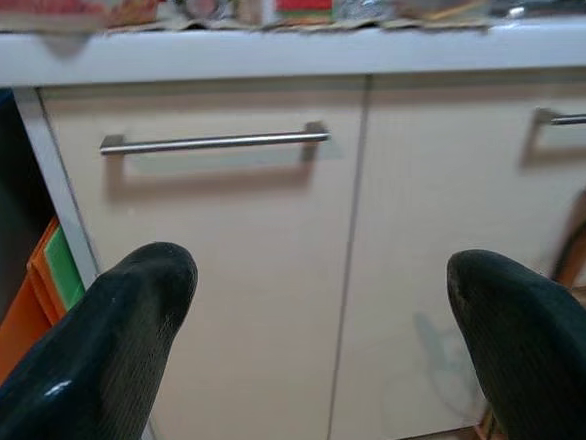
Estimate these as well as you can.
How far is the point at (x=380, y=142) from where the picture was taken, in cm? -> 43.4 cm
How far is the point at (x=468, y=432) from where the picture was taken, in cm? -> 82.6 cm
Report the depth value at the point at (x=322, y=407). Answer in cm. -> 68.5 cm
